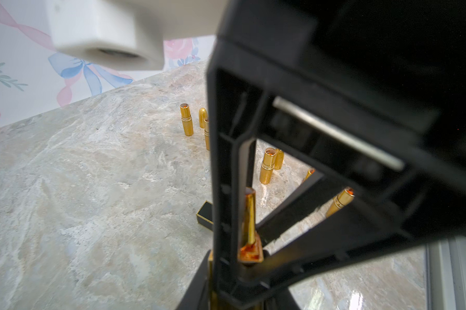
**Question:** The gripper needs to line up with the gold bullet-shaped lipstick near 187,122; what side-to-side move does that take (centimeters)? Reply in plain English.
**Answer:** From here, 10.0 centimeters left.

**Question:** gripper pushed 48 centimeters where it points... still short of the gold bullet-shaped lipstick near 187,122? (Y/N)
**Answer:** N.

